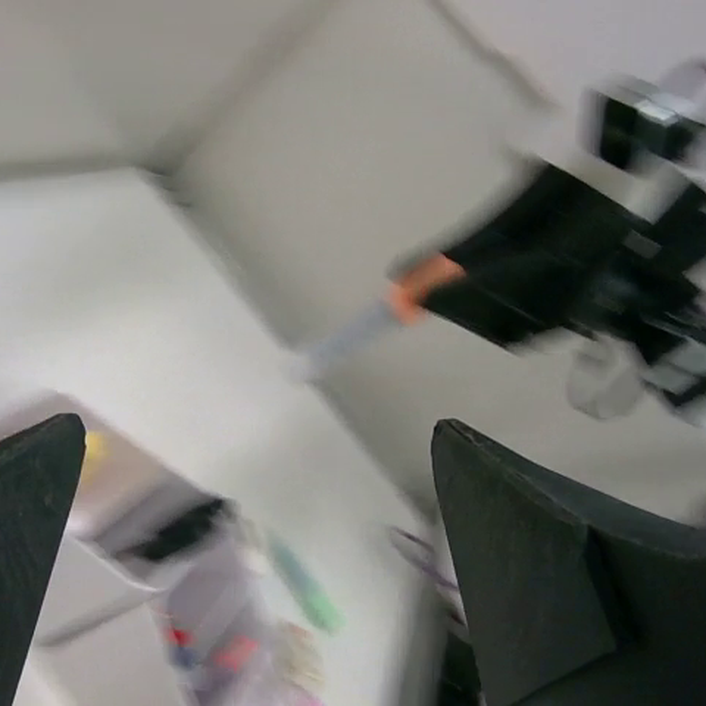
Measured sideways from the fingers, the position of the orange highlighter is 7.3 cm to the right.
The orange highlighter lies ahead of the gripper tips, along the gripper axis, by 15.0 cm.
